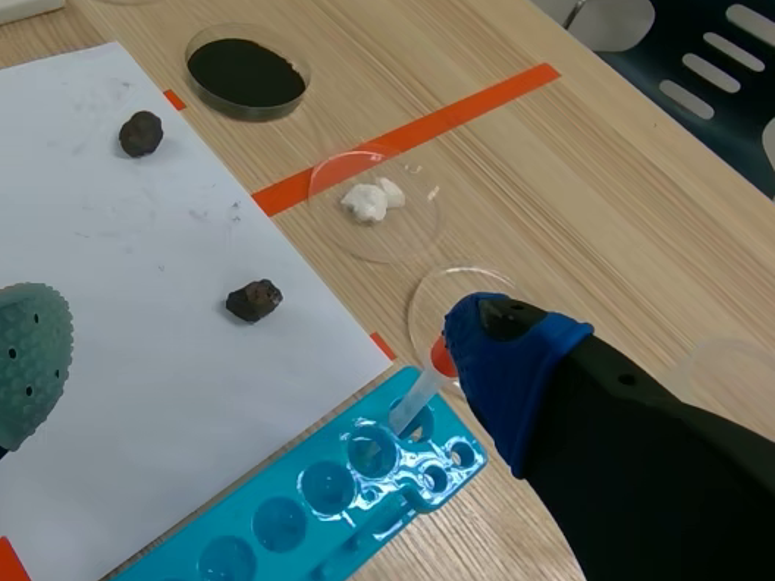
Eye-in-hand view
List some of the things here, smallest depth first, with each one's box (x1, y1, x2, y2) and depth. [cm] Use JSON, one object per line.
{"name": "dark brown rock", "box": [226, 279, 283, 323], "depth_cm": 30.8}
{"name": "dark brown rock", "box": [119, 112, 163, 158], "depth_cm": 35.0}
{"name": "clear petri dish", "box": [408, 263, 530, 368], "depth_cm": 36.5}
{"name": "white chunk", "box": [341, 183, 388, 223], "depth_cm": 36.8}
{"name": "orange tape strip", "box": [252, 63, 559, 217], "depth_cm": 37.7}
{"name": "white chunk", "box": [376, 176, 407, 208], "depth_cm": 38.1}
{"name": "clear petri dish", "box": [308, 145, 442, 263], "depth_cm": 38.1}
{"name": "clear petri dish", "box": [668, 339, 775, 439], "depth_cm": 38.2}
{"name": "black powder", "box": [188, 38, 307, 109], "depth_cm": 41.7}
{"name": "clear petri dish", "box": [185, 23, 311, 122], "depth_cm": 41.8}

